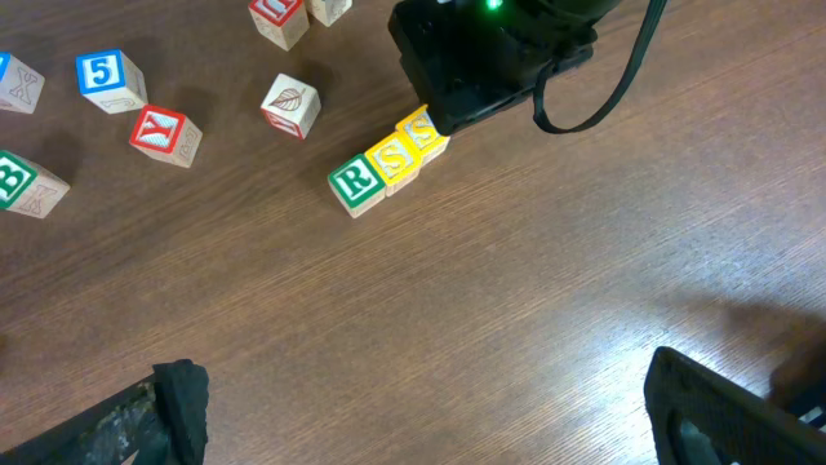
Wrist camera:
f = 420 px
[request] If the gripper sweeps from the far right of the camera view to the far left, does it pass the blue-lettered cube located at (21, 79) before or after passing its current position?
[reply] After
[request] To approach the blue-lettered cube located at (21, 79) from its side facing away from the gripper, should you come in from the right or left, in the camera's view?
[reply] Left
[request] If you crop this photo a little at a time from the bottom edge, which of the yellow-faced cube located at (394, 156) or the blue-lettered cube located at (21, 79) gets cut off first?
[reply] The yellow-faced cube
